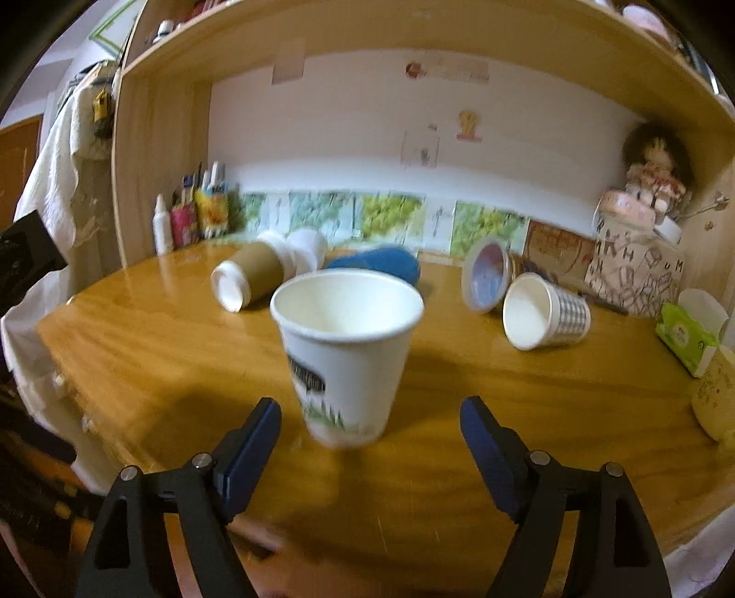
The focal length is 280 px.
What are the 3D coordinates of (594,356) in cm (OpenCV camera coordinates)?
(25.2, 3.6, 24.8)

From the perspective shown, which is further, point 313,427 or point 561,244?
point 561,244

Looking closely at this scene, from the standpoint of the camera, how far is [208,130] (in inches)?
20.82

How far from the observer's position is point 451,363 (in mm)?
233

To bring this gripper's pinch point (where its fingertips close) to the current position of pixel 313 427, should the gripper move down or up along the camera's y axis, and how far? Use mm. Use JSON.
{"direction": "down", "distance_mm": 22}

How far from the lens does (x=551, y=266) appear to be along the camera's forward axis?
508 mm

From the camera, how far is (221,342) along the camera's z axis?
0.238m

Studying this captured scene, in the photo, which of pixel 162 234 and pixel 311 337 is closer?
pixel 311 337

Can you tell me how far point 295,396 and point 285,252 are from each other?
18.1 centimetres

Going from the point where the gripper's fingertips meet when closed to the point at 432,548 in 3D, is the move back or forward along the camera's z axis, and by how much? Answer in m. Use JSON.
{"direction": "back", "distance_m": 0.026}

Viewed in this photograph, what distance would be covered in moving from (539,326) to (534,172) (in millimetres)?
398

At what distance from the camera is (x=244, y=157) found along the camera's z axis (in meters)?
0.555

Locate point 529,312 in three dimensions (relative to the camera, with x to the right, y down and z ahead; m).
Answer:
(0.154, -0.012, 0.246)

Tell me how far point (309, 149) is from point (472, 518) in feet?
2.153

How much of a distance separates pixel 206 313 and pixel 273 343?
0.112 metres

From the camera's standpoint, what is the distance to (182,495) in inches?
2.06

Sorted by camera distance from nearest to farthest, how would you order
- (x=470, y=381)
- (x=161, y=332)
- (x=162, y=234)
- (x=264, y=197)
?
(x=470, y=381), (x=161, y=332), (x=162, y=234), (x=264, y=197)

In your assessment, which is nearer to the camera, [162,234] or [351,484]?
[351,484]

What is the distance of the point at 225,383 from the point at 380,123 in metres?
0.538

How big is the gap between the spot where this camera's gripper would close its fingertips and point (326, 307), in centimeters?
5.8

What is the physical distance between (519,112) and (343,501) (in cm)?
63.9

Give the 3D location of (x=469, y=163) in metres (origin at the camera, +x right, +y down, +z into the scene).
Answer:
(0.189, -0.314, 0.462)

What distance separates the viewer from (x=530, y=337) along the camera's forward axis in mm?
240

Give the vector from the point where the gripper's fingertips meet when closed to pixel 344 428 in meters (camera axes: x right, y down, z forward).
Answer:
(-0.016, 0.019, 0.014)

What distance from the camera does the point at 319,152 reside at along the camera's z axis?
521 millimetres

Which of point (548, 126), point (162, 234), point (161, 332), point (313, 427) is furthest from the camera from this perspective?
point (162, 234)

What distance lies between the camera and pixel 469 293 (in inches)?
13.34
